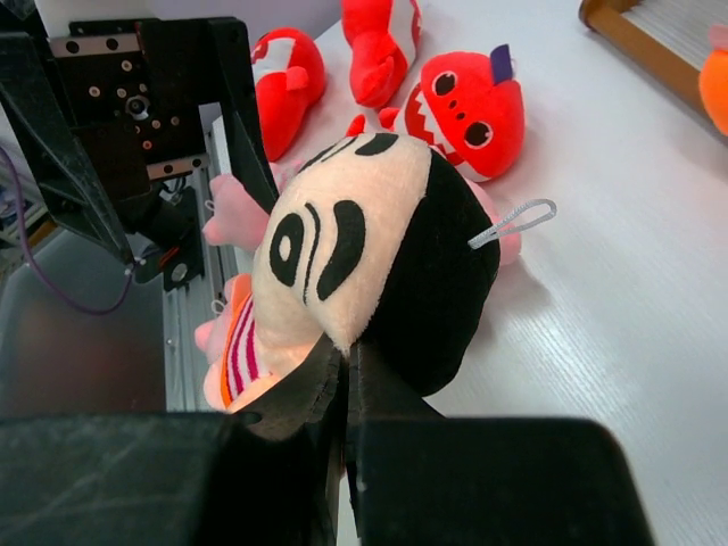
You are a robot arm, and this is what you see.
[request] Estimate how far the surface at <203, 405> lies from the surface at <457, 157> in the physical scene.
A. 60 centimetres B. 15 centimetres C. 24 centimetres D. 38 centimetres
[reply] D.
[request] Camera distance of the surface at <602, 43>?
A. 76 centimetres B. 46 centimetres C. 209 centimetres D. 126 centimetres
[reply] B.
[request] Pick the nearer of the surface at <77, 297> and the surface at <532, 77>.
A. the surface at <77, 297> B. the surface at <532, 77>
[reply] B.
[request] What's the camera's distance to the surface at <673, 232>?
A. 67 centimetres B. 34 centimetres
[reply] B.
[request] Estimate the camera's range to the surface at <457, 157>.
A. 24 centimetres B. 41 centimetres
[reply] B.
